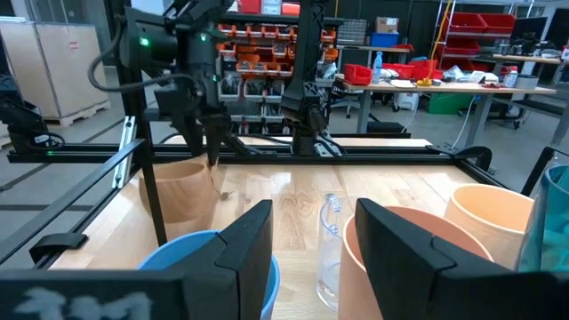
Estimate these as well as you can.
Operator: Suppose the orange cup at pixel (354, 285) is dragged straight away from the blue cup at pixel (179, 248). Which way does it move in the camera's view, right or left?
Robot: right
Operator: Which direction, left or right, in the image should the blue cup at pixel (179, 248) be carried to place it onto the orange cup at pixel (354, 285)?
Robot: right
